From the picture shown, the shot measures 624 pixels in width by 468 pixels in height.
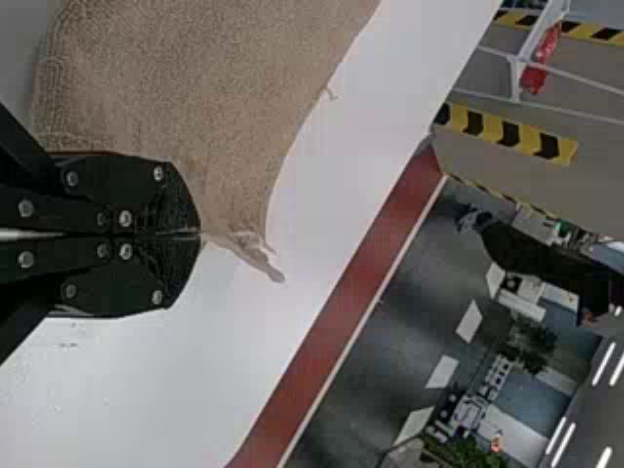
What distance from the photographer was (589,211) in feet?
7.15

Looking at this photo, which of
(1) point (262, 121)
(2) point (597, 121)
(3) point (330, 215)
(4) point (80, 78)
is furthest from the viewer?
(2) point (597, 121)

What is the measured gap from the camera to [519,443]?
12178 mm

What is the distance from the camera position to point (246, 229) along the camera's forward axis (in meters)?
0.32

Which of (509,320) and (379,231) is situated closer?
(379,231)

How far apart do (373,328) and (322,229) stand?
2.92 m

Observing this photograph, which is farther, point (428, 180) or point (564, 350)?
point (564, 350)

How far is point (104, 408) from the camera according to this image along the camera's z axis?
11.80 inches

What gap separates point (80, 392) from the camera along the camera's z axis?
0.918ft

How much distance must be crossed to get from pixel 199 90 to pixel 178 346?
0.19 metres

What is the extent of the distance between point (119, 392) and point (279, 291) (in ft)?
0.52

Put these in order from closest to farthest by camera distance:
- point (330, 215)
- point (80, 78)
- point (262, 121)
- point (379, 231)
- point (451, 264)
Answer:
1. point (80, 78)
2. point (262, 121)
3. point (330, 215)
4. point (379, 231)
5. point (451, 264)

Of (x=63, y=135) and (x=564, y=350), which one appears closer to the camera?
(x=63, y=135)

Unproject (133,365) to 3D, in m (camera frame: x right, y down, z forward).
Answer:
(-0.124, 0.092, 0.304)

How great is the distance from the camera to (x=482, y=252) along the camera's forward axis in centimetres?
536.9

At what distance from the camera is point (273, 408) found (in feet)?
7.91

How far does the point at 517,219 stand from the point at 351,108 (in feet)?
22.13

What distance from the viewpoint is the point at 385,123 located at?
0.43m

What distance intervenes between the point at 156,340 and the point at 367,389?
3.78 metres

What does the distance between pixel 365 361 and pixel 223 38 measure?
11.096ft

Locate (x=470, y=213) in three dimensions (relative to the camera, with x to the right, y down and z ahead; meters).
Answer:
(1.539, -0.198, 3.994)

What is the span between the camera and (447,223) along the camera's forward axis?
11.811 feet

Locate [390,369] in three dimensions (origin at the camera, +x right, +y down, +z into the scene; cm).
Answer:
(78.7, 134.3, 415.0)
